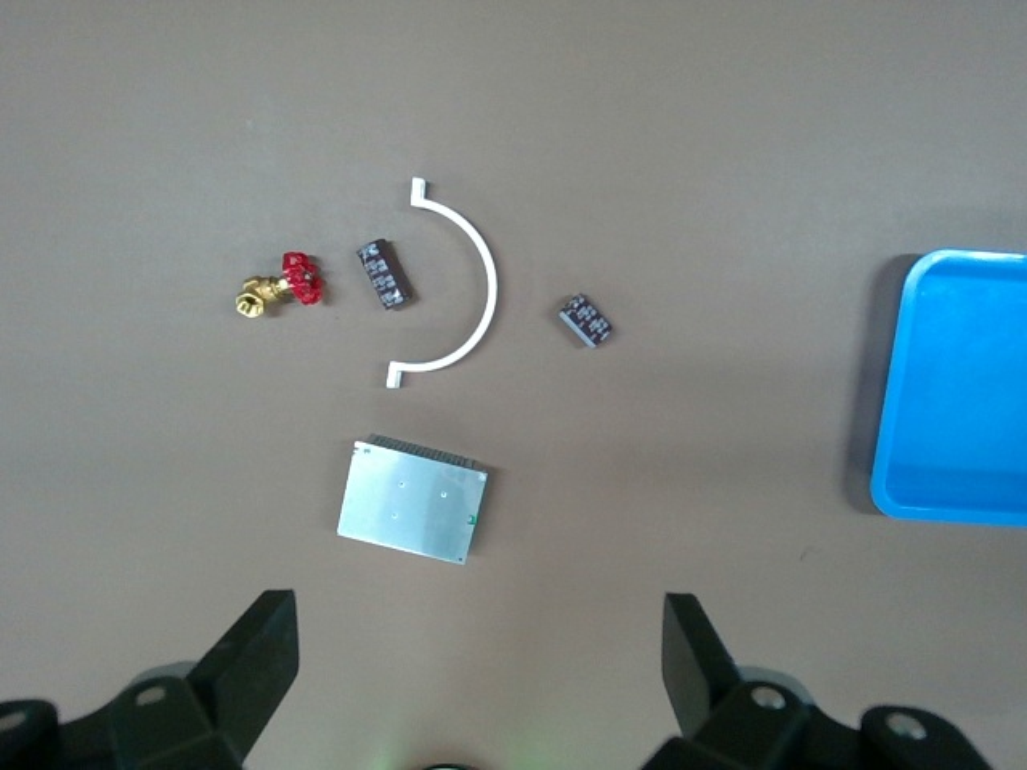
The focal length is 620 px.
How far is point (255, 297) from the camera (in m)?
0.575
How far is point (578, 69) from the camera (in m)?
0.571
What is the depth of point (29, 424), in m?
0.627
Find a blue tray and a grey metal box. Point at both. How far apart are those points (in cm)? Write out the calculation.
Blue tray: at (950, 464), depth: about 63.3 cm
Grey metal box: at (411, 498), depth: about 60.3 cm
Difference in the image plane: about 54.8 cm
Depth difference = 63.3 - 60.3 = 3.0 cm
Straight-line distance = sqrt(difference in the image plane^2 + depth difference^2) = sqrt(54.8^2 + 3.0^2) = 54.9 cm
